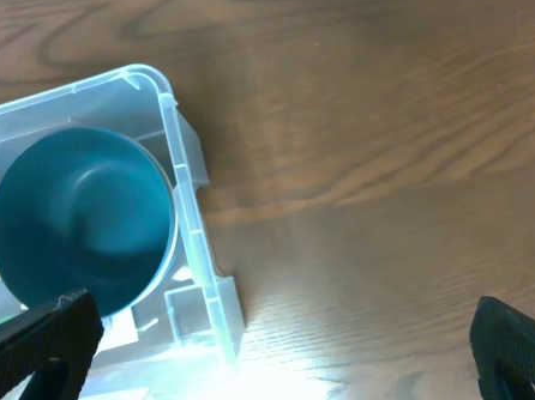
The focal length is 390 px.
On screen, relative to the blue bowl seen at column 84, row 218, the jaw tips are lower.
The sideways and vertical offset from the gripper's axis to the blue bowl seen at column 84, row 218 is 20cm to the left and 13cm down.
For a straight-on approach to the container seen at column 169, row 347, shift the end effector 12cm to the left and 26cm down.
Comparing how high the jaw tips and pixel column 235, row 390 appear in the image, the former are higher.
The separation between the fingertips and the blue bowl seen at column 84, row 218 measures 36cm.
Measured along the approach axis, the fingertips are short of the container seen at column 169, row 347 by 23cm.
